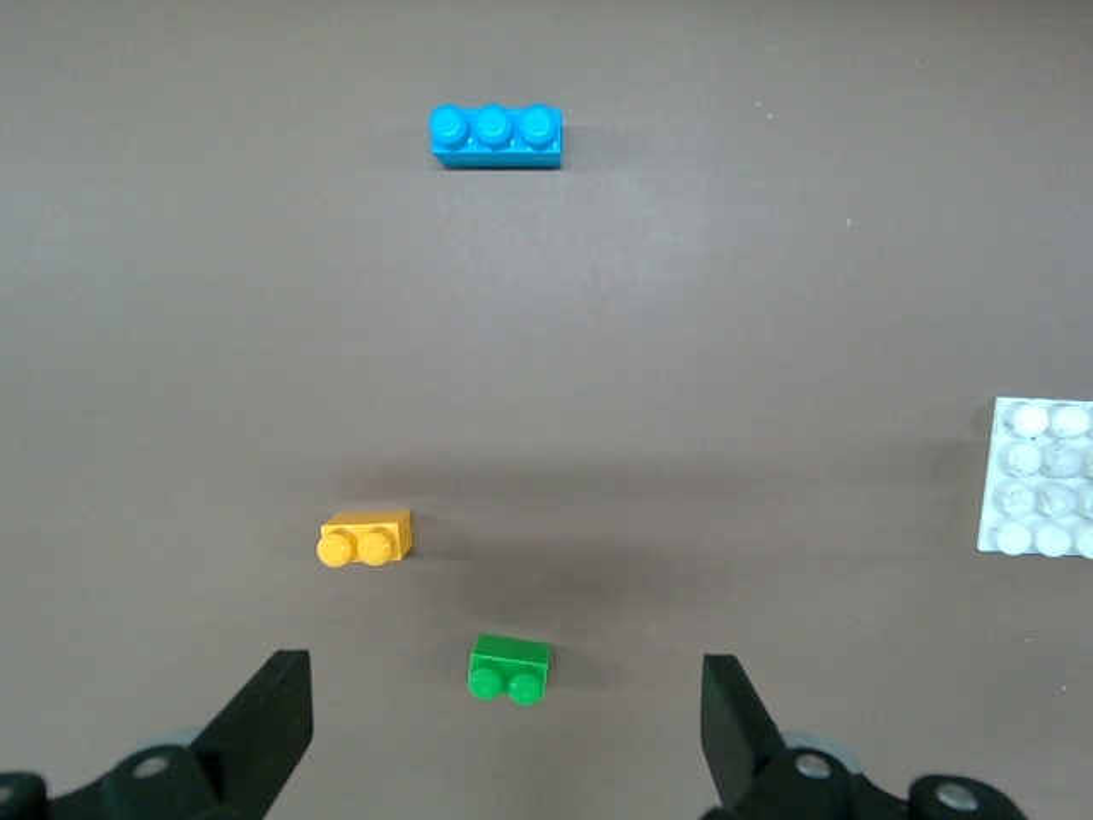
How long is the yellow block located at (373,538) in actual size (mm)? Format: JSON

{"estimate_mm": 69}

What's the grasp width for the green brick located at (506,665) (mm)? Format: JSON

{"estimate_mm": 62}

